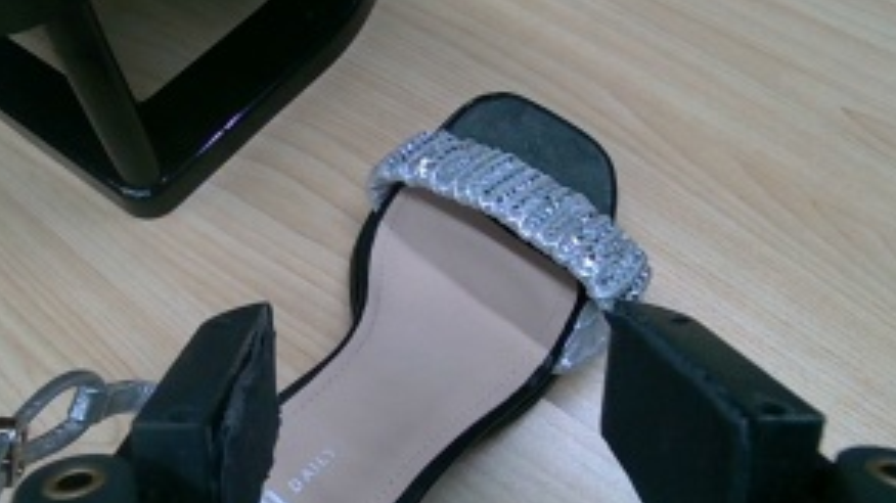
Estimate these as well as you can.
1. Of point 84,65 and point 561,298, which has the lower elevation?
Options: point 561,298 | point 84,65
point 561,298
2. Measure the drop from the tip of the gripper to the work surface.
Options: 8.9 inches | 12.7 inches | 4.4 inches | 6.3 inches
4.4 inches
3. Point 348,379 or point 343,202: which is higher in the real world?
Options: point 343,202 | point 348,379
point 348,379
